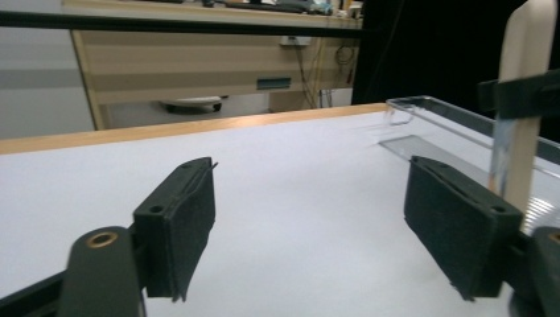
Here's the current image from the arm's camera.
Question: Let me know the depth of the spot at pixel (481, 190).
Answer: roughly 0.077 meters

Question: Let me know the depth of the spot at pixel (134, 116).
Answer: roughly 1.957 meters

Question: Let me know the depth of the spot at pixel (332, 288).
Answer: roughly 0.228 meters

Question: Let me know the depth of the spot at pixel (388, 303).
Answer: roughly 0.220 meters

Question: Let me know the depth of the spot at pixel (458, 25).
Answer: roughly 1.225 meters

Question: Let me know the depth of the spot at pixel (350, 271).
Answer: roughly 0.244 meters

